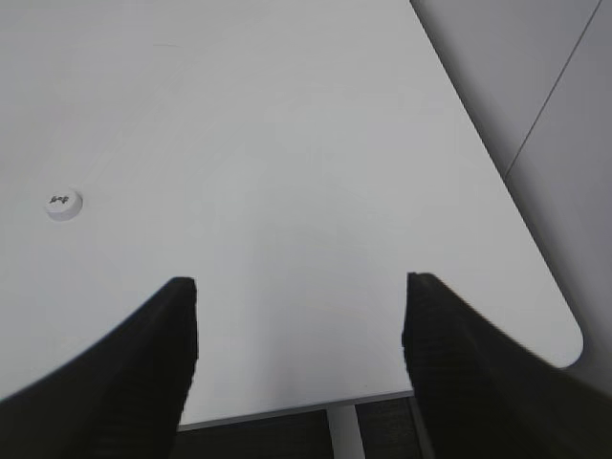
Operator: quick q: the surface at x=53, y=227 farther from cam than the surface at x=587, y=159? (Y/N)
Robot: Y
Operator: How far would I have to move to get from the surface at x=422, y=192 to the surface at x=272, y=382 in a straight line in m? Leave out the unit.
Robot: 0.217
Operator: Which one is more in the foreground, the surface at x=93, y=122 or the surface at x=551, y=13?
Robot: surface at x=551, y=13
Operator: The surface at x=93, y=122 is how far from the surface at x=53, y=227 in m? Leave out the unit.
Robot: 0.130
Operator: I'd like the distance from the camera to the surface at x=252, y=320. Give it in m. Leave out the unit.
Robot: 0.366
